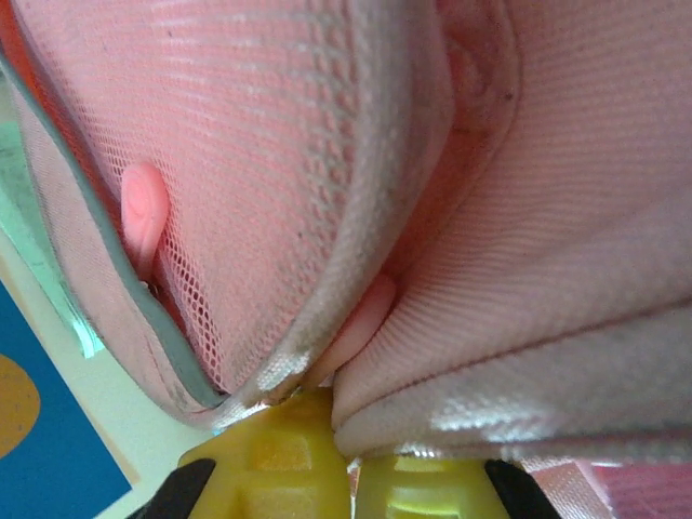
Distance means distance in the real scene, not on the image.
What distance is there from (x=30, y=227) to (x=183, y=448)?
1.396 ft

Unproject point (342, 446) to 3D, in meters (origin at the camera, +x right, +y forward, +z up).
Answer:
(0.000, 0.068, -0.030)

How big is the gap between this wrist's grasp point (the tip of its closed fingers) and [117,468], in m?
0.693

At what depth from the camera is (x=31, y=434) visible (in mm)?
581

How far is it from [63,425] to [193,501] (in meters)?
0.699

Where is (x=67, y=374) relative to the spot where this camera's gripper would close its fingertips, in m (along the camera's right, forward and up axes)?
(-0.405, 0.520, -0.134)

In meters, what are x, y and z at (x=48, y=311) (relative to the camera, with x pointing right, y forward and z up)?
(-0.432, 0.614, -0.076)

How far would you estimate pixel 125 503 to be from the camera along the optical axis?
62.8cm

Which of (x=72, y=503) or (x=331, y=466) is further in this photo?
(x=72, y=503)

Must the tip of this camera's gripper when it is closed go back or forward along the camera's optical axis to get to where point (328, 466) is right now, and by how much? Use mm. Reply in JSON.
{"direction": "back", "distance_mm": 32}

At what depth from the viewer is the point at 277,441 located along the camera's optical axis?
0.231 feet

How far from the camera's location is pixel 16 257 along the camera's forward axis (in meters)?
0.605

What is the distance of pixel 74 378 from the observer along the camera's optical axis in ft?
2.025

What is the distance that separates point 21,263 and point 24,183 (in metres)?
0.231

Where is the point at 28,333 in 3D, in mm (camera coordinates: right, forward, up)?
(-448, 598, -105)

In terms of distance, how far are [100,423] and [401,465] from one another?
0.709m

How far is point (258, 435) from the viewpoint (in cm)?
7.1

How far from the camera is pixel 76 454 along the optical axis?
60.5 cm

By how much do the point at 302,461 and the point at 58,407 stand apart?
69.5cm

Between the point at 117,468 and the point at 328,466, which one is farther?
the point at 117,468

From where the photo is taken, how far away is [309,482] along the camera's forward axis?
59 millimetres

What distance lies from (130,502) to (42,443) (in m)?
0.153

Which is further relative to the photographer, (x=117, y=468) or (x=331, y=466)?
(x=117, y=468)

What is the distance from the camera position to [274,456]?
65 millimetres
